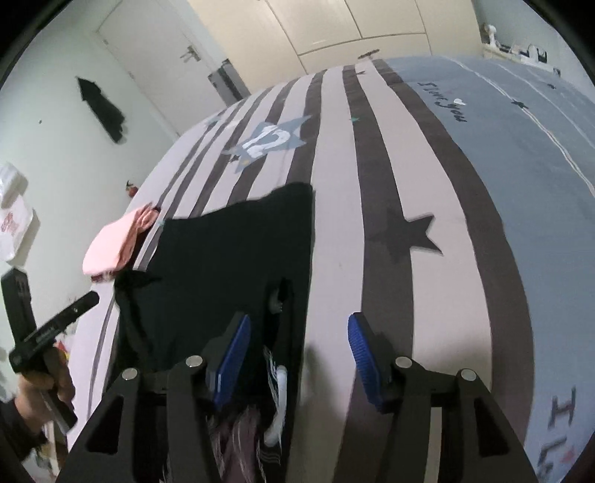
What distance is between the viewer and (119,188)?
1.510 meters

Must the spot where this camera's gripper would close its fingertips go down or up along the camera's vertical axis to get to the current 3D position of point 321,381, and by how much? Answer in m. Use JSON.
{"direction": "down", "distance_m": 0.055}

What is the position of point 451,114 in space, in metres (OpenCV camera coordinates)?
(0.242, -0.224, 0.249)

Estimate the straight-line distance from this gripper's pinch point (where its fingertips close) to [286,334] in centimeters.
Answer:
5.3

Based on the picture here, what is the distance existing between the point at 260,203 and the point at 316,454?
0.882 feet

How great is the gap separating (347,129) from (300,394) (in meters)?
0.356

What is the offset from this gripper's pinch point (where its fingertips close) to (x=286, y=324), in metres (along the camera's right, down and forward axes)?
(-0.010, 0.018, 0.051)

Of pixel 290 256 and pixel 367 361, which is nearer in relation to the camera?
pixel 367 361

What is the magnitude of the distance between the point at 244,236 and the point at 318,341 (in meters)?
0.148

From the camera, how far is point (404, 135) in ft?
0.847

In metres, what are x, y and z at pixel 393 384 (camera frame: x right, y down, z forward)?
(0.034, 0.046, 0.068)

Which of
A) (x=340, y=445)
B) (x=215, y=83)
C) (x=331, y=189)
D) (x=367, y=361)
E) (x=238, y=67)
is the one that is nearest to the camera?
(x=367, y=361)

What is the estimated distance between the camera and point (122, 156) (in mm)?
1502

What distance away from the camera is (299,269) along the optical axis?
0.671 ft

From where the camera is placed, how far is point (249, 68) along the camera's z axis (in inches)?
39.99

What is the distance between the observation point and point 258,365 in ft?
0.541

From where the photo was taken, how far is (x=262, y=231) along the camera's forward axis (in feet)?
0.824

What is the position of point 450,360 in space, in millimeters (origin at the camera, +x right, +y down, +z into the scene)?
(104, 71, 120)

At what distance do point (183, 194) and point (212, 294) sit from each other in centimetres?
31.6

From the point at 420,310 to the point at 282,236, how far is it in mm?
148

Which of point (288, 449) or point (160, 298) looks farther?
point (160, 298)

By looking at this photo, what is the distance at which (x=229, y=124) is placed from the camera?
587 millimetres

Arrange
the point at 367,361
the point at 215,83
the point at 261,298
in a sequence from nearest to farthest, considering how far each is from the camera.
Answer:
1. the point at 367,361
2. the point at 261,298
3. the point at 215,83

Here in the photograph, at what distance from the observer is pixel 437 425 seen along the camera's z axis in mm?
98

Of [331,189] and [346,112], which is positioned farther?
[346,112]

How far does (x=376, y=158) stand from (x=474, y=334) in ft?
0.735

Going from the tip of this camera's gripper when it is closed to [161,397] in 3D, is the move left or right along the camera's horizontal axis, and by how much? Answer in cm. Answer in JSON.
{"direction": "left", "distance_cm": 5.1}
